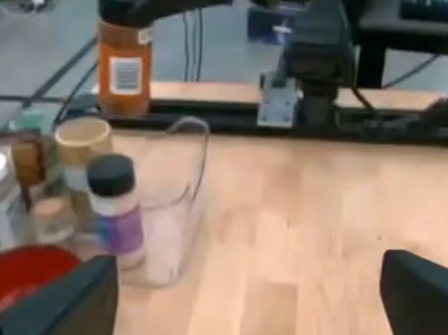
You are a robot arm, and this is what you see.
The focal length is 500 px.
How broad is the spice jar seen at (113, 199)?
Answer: 44 millimetres
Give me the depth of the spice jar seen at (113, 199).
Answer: 464 millimetres
